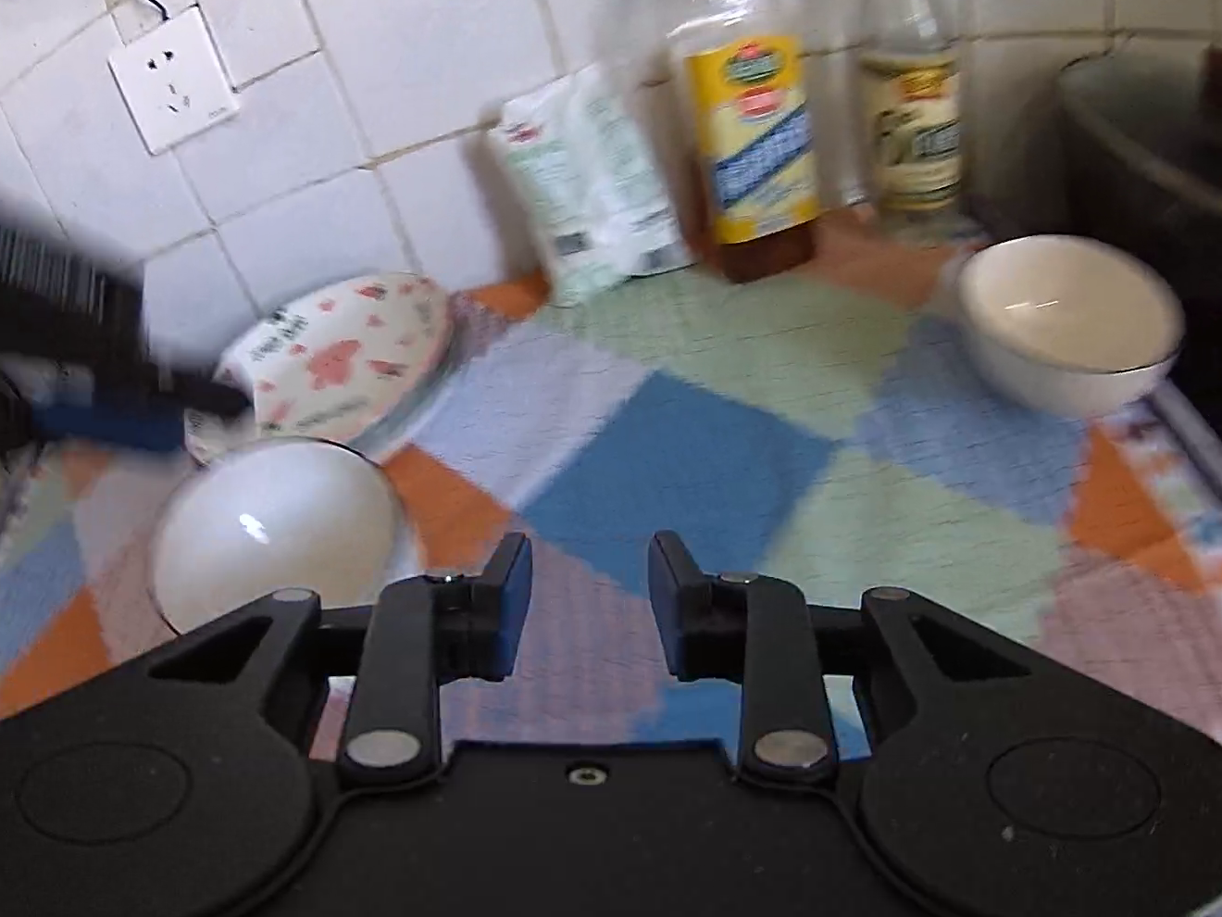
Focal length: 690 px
Give your best guess for how wide the white packet is. (Unit: meters)
=> 0.094
closer one? the wall socket / the small white bowl at (1070,325)
=> small white bowl
What's your best estimate of how long the white packet is? (Unit: meters)
=> 0.145
From the camera, how far is the white packet? (Unit: meters)
=> 0.438
